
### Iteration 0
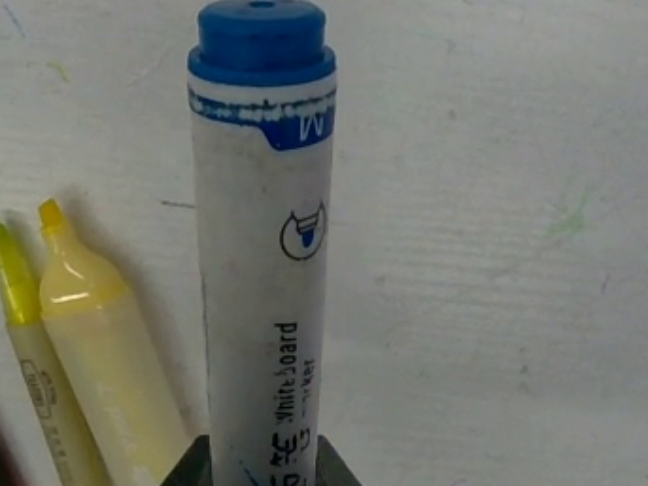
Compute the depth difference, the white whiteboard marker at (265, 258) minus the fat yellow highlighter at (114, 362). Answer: -9.4 cm

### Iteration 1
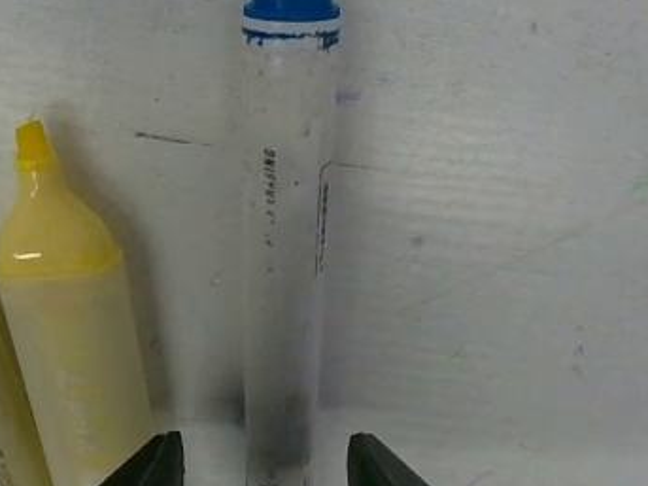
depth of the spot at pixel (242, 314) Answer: 14.8 cm
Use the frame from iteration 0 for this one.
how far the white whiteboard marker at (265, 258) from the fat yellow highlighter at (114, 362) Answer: 10.8 cm
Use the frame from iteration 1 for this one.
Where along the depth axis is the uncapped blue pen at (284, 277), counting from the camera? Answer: 13.0 cm
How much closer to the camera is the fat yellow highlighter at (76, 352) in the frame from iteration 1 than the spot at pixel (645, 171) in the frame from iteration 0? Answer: 4.3 cm
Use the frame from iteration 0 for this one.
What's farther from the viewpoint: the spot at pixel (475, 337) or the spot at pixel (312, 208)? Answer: the spot at pixel (475, 337)
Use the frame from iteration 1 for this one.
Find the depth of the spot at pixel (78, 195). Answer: 13.5 cm
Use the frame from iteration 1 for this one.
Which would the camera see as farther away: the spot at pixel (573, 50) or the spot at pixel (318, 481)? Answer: the spot at pixel (318, 481)
